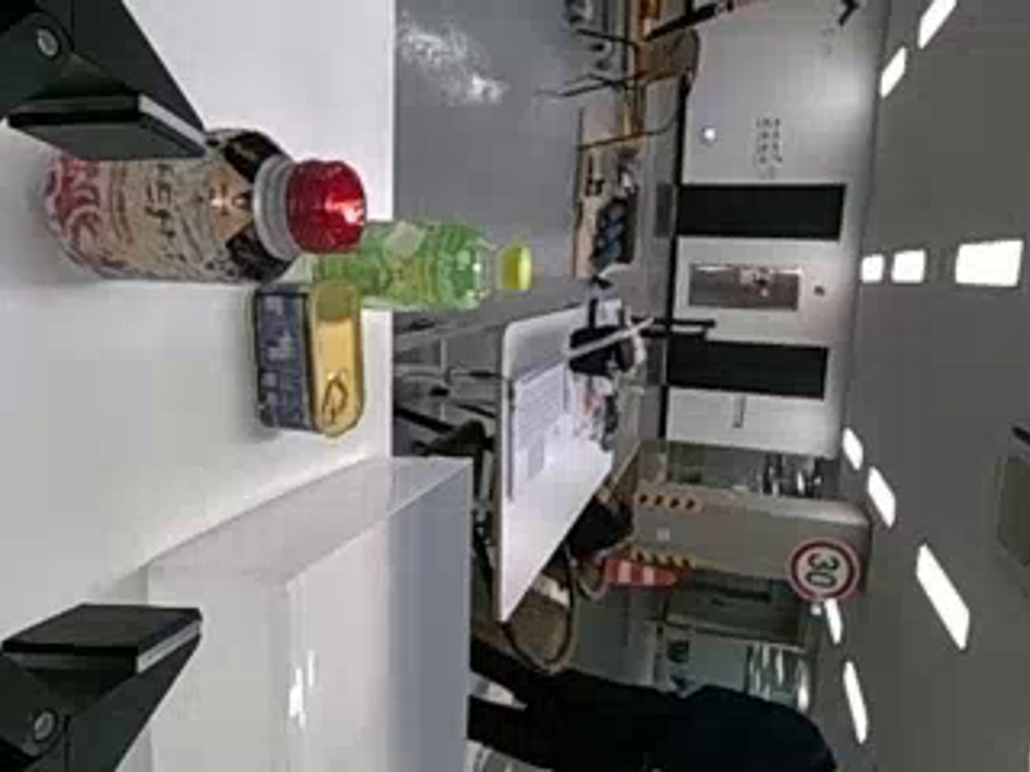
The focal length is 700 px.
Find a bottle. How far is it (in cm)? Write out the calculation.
Position in the image: (214, 217)
Edges: (46, 207), (365, 207)
Size in the image = 365 - 46 = 319 px
True size ~ 13.2 cm
Distance = focal length * true size / size in the image = 700 * 13.2 / 319 = 29.0 cm
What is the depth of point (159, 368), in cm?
36.3
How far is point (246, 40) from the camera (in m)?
0.406
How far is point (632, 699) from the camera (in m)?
2.115
